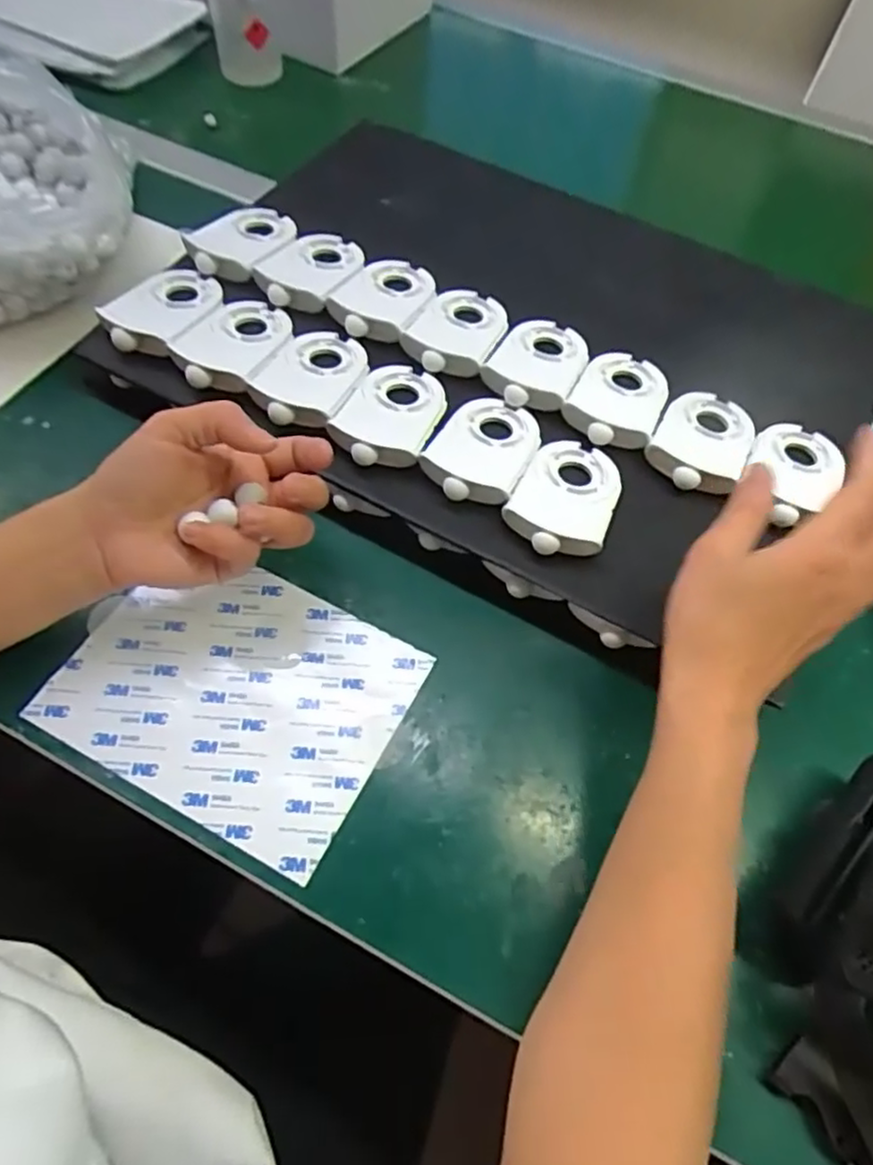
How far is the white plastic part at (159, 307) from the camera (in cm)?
46.1
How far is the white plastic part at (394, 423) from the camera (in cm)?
43.2
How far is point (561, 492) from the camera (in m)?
0.40
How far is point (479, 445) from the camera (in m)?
0.42
